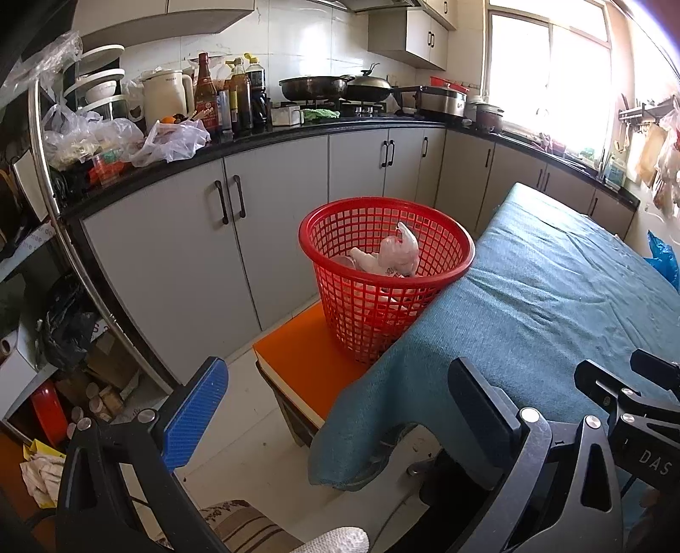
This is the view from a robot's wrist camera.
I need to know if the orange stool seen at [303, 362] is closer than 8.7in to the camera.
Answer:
no
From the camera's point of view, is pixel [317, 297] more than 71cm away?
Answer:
yes
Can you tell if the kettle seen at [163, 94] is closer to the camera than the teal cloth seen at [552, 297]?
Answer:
no
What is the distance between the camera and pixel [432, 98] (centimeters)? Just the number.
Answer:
137.7
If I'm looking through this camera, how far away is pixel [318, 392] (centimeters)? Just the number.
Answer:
32.7
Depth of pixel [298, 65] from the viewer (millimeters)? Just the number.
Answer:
1032
